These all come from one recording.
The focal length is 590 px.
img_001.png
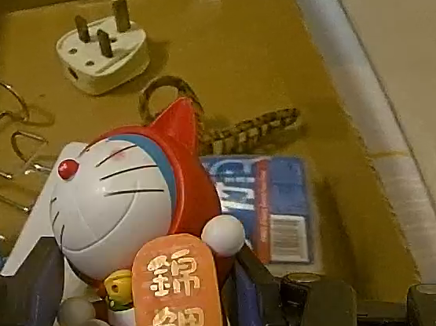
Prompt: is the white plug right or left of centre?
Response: left

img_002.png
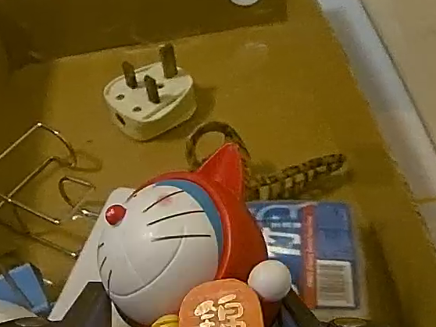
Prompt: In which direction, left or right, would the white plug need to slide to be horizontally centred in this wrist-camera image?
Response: right

